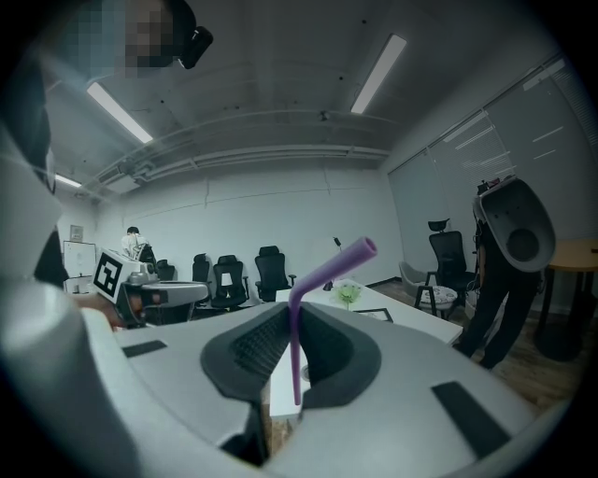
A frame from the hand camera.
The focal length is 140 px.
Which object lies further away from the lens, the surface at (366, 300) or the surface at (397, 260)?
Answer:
It would be the surface at (397, 260).
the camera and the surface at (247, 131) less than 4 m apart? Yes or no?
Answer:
Yes
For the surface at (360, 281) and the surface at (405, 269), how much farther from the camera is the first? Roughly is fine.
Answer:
Around 1.4 m deeper.
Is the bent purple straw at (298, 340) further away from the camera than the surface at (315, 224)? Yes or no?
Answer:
No
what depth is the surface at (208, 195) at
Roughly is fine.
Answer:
Close to 2.5 m.
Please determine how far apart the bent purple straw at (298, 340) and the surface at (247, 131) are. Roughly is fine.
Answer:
My estimate is 3.3 m.
